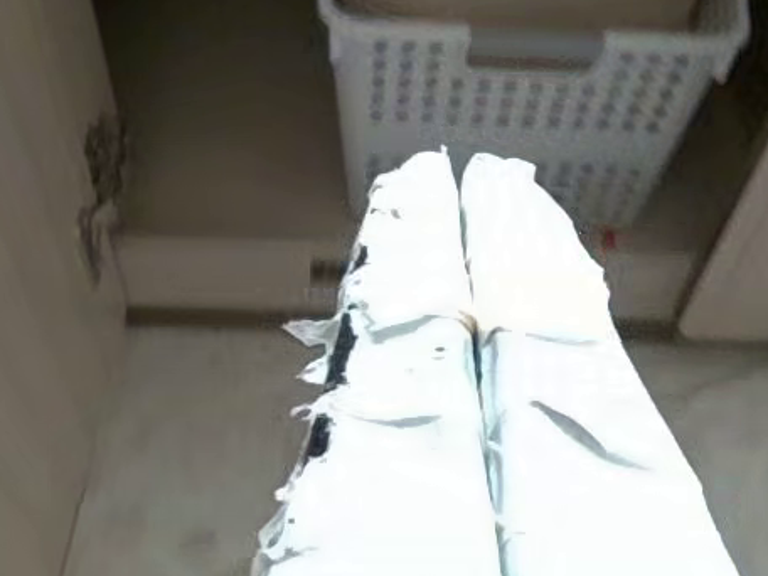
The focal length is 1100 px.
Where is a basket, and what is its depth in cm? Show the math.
Location: (576, 101)
Opposite edges: (337, 92), (748, 26)
Size in pixels = √((748 - 337)² + (92 - 26)²) = 416 px
Physical size ≈ 25.2 cm
Depth = focal length × physical size / size in pixels = 1100 × 25.2 / 416 = 66.6 cm
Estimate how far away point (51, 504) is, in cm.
65.4
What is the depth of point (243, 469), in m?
0.784
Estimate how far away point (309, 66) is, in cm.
89.8
